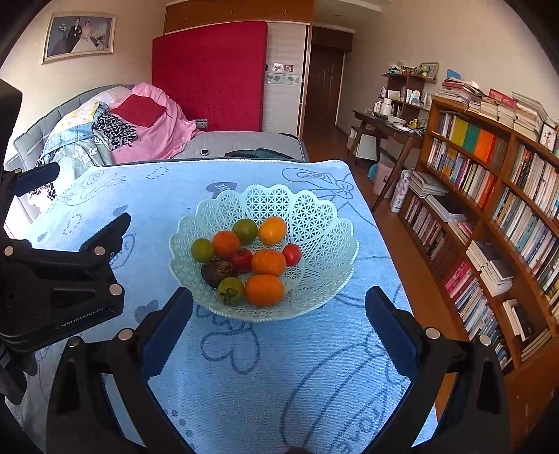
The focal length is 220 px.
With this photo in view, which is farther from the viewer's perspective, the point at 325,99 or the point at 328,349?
the point at 325,99

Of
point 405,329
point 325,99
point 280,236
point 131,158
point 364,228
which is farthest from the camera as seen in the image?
point 325,99

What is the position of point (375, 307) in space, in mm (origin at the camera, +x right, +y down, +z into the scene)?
(49, 39, 94)

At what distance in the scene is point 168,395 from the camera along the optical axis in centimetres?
14.1

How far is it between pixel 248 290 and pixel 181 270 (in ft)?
0.240

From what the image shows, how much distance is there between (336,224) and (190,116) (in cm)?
322.2

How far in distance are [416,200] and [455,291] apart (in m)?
0.825

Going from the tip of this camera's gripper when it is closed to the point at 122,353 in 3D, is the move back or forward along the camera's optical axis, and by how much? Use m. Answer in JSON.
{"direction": "back", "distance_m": 0.077}

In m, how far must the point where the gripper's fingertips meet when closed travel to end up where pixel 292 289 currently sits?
0.121

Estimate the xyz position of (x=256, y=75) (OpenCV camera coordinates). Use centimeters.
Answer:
(-27.0, -209.3, 238.0)

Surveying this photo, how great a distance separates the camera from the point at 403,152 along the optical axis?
139.9 cm

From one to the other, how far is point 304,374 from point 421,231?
5.599ft

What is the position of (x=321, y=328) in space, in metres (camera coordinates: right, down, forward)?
(0.048, 0.106, 0.209)

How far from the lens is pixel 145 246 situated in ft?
0.943

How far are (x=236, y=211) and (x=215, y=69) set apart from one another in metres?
3.073

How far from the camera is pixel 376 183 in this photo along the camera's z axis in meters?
2.030

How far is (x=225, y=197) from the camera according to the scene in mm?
308

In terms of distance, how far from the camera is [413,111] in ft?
5.252

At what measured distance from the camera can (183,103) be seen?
2574mm

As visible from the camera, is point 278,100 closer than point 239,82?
No

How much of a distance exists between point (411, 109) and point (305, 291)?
2283mm

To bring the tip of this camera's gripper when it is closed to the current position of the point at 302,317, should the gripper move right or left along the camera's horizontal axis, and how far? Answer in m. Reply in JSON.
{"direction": "right", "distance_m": 0.027}

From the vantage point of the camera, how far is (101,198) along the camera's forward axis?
36.8 cm

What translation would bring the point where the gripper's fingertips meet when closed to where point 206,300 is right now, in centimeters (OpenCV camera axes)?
(-6.6, 3.0, 5.6)

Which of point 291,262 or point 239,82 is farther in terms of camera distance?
point 239,82

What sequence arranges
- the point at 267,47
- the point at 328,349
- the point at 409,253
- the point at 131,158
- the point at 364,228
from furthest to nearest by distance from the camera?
the point at 267,47 > the point at 409,253 > the point at 131,158 > the point at 364,228 > the point at 328,349

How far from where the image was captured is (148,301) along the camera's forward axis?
0.220 m
